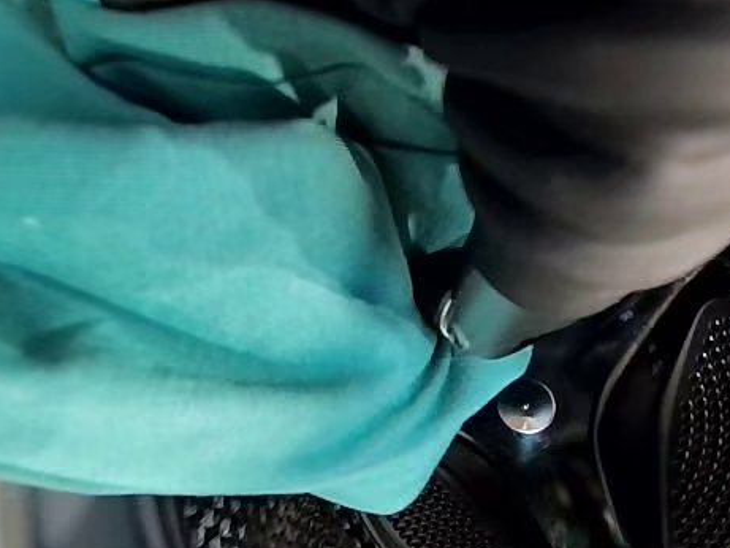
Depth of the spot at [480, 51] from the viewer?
approximately 7.0 cm

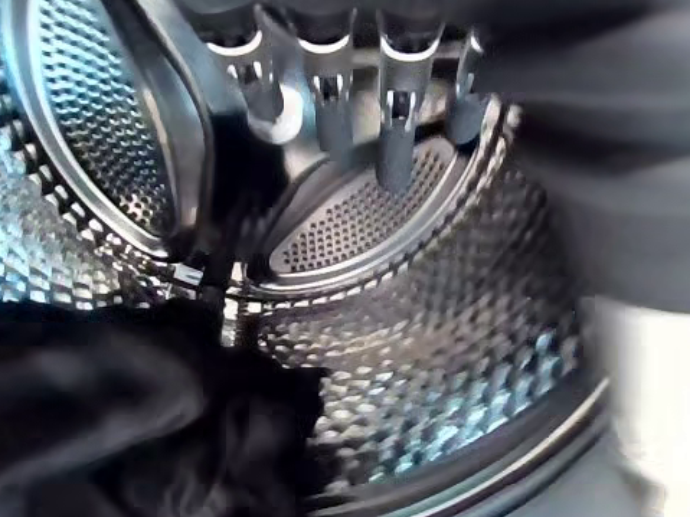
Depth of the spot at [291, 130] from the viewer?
approximately 14.4 cm

